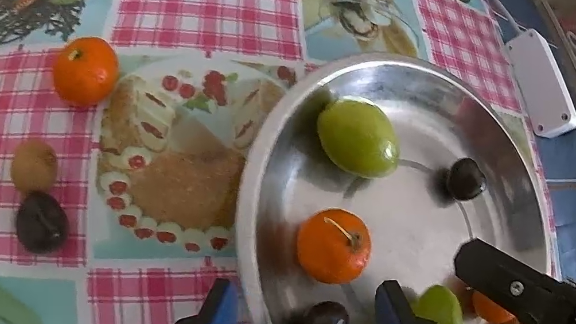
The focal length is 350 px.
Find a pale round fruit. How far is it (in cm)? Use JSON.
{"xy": [358, 138], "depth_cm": 18.4}
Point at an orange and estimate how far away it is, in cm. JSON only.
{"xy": [333, 239], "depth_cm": 16.6}
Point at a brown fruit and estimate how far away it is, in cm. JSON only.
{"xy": [33, 166], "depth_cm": 12.8}
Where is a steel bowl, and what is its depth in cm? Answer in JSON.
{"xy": [441, 123], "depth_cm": 24.6}
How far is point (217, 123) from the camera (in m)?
0.190
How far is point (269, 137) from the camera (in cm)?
16.2
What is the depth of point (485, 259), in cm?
13.3
